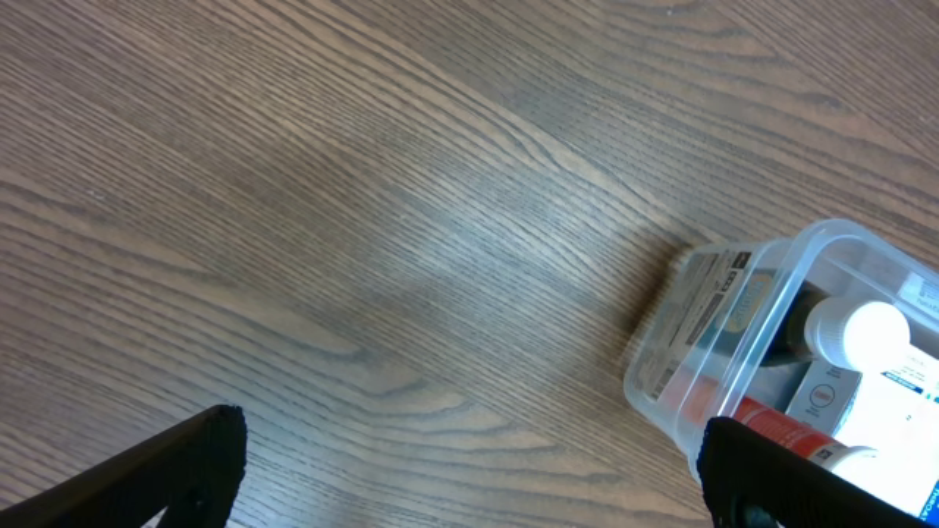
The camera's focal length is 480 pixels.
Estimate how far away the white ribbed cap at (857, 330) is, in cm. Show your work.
Actual size ≈ 2.8 cm
Edges: (853, 369), (861, 299)
Size in the image = √((861 − 853)² + (369 − 299)²) = 70 px
Depth = focal length × actual size / size in the image = 480 × 2.8 / 70 = 19.2 cm
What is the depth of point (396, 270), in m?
0.272
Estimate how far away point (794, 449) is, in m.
0.181
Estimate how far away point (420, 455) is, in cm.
28.1
